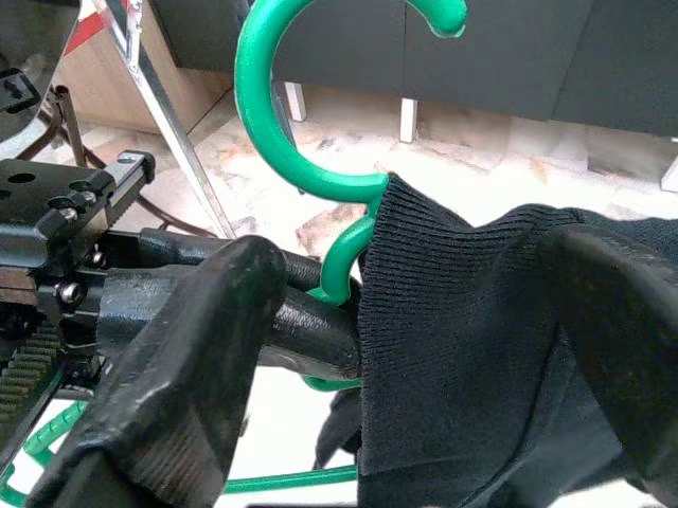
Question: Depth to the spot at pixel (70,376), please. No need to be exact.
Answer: That's 4 inches.

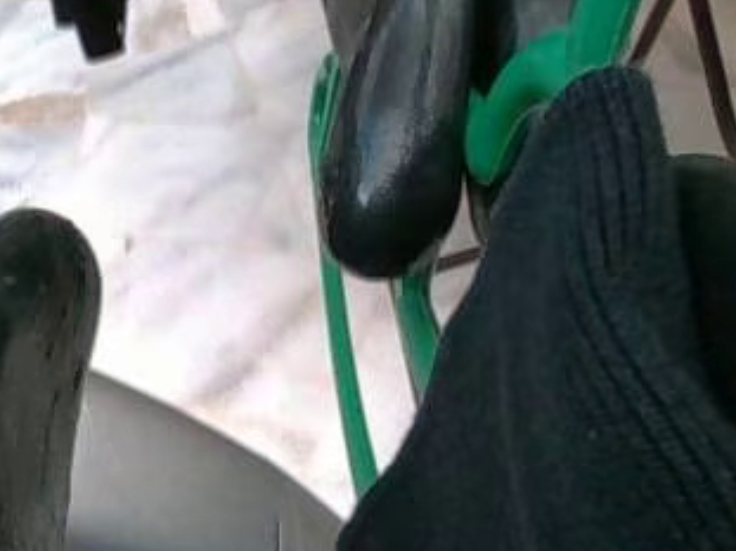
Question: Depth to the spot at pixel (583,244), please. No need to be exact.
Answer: That's 3 inches.

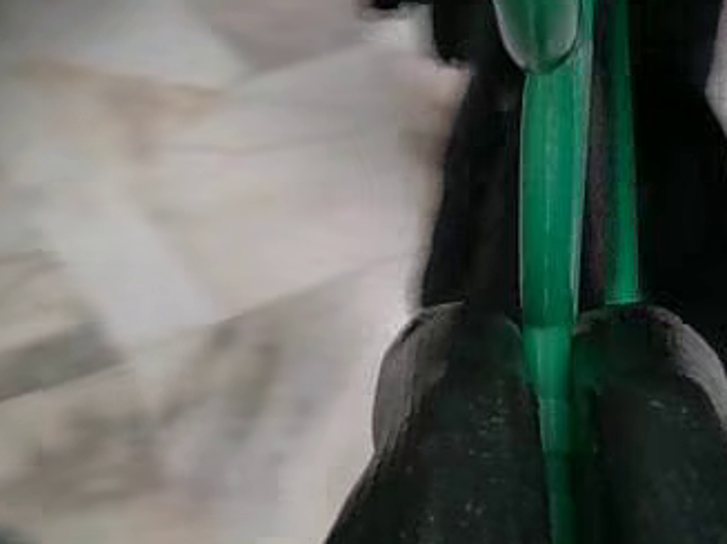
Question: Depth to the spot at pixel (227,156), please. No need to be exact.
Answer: That's 41 inches.

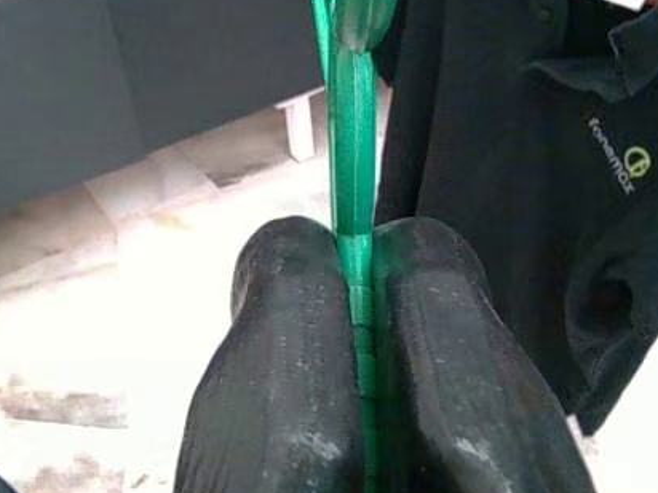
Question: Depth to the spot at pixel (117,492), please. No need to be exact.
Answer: That's 34 inches.

